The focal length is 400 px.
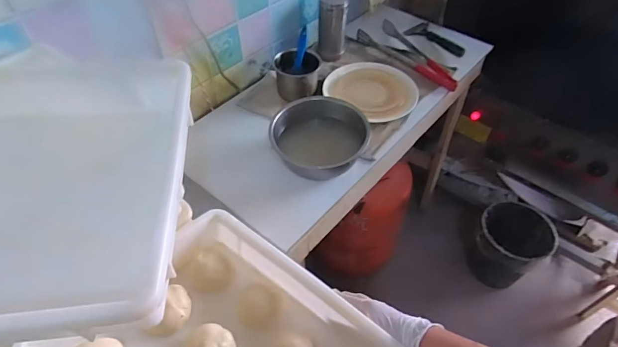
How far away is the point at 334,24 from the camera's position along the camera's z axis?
106.5 centimetres

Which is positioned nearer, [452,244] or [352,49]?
[352,49]

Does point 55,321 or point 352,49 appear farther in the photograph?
point 352,49

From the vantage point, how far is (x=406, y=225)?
1673 millimetres

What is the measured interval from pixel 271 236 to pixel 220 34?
46.3 centimetres

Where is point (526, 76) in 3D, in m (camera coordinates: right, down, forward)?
(0.730, -0.327, 1.339)

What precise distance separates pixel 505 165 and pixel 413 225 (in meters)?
0.430

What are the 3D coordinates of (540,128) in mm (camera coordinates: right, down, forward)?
(783, -153, 1342)

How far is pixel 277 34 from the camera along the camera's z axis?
1055 millimetres

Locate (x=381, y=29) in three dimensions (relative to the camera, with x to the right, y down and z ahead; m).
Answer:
(0.222, -0.439, 1.224)

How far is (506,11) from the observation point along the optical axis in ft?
4.231

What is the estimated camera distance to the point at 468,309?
1.506 m

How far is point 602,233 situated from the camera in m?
1.643

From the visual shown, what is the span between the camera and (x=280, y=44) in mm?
1077

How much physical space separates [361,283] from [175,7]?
102.8 centimetres

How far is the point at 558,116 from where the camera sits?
1275mm

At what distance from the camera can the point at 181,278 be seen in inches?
22.53

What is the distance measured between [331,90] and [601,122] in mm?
823

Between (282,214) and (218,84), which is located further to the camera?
(218,84)

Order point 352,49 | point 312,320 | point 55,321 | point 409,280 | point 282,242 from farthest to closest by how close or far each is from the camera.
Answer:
point 409,280, point 352,49, point 282,242, point 312,320, point 55,321

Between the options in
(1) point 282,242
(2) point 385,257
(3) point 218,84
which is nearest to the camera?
(1) point 282,242

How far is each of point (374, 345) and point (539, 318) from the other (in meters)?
1.382

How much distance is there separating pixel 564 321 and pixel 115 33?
1.687m
